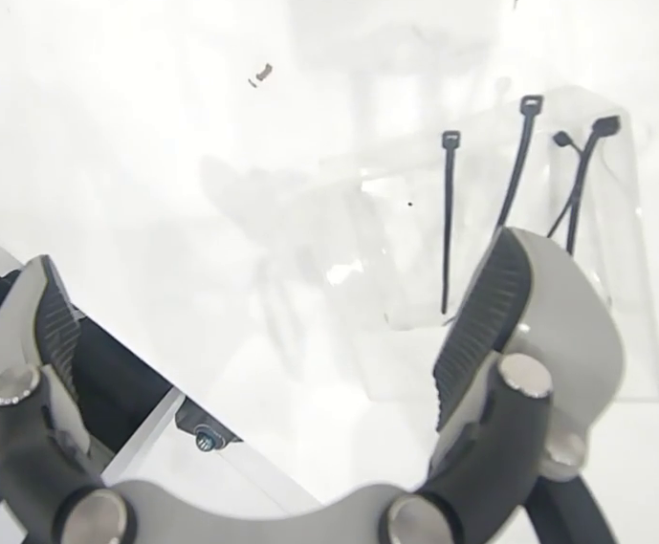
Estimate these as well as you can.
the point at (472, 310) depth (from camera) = 10.4cm
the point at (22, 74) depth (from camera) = 19.1cm
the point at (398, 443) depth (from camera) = 24.4cm
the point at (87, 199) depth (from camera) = 22.1cm
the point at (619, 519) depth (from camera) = 22.9cm
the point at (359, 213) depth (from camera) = 18.5cm
